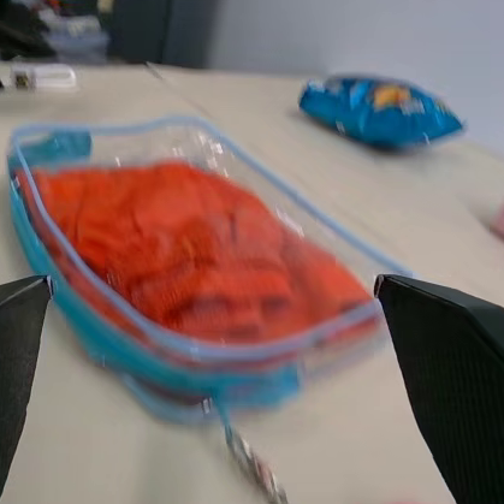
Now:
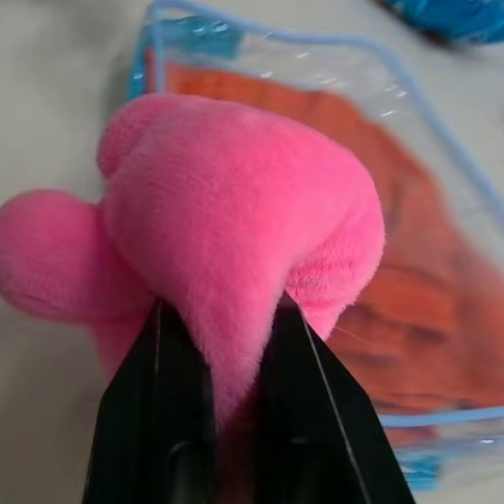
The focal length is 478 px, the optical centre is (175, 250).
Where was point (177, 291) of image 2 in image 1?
moved
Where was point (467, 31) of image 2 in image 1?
[410, 136]
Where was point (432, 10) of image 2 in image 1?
[373, 125]
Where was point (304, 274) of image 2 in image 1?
moved
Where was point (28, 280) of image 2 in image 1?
out of view
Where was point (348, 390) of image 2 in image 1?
on the gripper
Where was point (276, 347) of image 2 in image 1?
on the gripper
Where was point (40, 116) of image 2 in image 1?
hidden
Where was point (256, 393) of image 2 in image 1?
on the gripper
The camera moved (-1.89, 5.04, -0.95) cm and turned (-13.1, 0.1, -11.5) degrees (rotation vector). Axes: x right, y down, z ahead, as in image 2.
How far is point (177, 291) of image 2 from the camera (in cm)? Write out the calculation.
Same point in image 1: it moved, so can't triangulate
Estimated depth ≈ 6.9 cm
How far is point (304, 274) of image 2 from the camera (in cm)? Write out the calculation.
Same point in image 1: it moved, so can't triangulate
Estimated depth ≈ 8.5 cm
